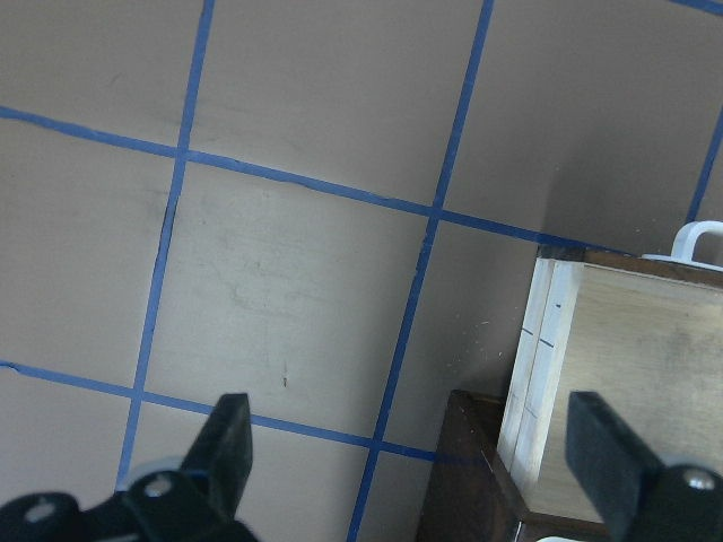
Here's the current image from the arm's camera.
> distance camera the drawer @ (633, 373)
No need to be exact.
0.39 m
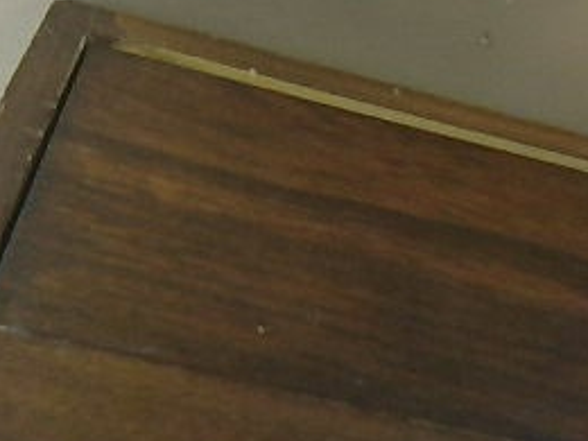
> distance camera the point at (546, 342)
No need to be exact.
0.24 m
